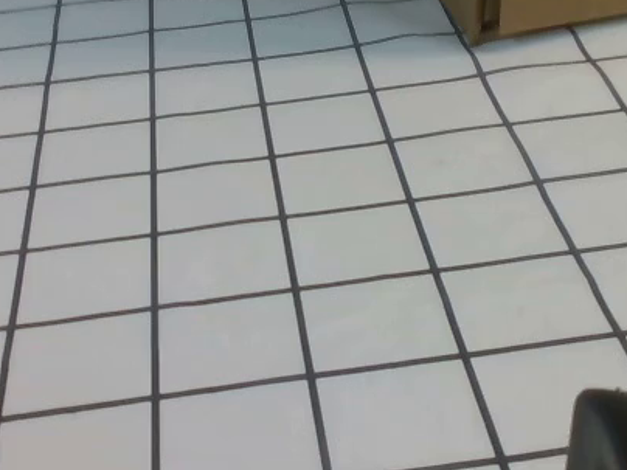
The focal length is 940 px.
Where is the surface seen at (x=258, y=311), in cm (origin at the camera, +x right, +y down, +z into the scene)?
(-1.8, 2.5, 31.1)

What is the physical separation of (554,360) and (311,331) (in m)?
0.075

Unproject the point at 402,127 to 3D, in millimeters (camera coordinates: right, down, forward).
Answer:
(36, -43, 383)

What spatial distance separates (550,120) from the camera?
1.236 feet

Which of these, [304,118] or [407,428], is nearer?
[407,428]

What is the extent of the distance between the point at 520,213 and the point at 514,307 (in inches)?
1.84

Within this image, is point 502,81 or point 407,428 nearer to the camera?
point 407,428

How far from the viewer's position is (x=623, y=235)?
323mm

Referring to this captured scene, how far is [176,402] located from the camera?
284mm

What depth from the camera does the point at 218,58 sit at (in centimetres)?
43.9

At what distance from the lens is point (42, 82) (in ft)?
1.436

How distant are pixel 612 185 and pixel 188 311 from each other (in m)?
0.157

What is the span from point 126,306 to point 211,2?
0.714ft

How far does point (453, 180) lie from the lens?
354 millimetres

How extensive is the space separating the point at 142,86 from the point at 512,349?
8.67 inches

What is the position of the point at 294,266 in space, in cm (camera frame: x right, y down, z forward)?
(-0.7, 1.1, 32.5)

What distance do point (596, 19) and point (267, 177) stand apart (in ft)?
0.574

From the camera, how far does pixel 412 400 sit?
27.7cm

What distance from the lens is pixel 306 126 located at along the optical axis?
1.281 feet

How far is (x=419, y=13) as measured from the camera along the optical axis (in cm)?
45.2
